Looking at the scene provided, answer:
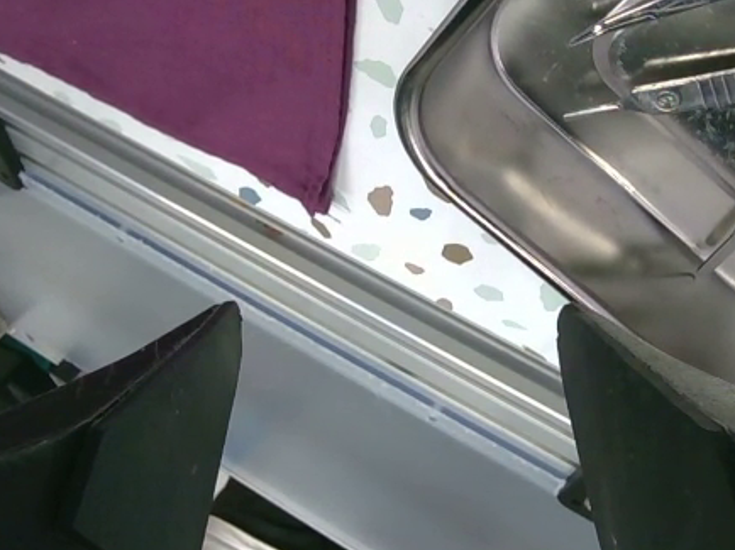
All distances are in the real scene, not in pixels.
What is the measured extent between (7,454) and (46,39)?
1.020ft

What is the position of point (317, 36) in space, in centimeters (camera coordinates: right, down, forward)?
(-1.7, -8.3, 22.7)

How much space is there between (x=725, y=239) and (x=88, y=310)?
57.7 cm

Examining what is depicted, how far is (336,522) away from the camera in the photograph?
73.0cm

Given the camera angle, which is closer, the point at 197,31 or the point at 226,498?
the point at 197,31

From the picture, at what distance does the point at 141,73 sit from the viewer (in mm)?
301

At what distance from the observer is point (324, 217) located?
31.8cm

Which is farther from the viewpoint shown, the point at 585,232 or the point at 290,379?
the point at 290,379

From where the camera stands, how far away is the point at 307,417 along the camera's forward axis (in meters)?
0.540

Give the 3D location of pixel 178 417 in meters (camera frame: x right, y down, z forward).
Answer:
(-0.030, 0.023, 0.110)

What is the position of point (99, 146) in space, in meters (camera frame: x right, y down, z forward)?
(-0.159, -0.076, 0.398)

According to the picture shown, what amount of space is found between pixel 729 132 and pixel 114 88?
0.896 ft

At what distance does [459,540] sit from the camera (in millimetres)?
570

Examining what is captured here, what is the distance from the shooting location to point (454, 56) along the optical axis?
162 mm

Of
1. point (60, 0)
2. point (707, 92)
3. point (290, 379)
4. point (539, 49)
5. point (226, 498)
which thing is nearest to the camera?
point (707, 92)

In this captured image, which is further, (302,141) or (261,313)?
(261,313)

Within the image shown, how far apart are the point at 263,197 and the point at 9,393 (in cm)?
192.2

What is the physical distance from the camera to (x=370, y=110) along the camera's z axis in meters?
0.247

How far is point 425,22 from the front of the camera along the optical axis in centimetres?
20.4

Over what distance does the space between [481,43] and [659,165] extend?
0.066 metres

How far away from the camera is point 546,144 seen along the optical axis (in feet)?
0.685

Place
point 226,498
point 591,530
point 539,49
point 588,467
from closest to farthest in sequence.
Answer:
point 588,467
point 539,49
point 591,530
point 226,498

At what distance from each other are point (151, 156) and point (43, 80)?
7.0 centimetres
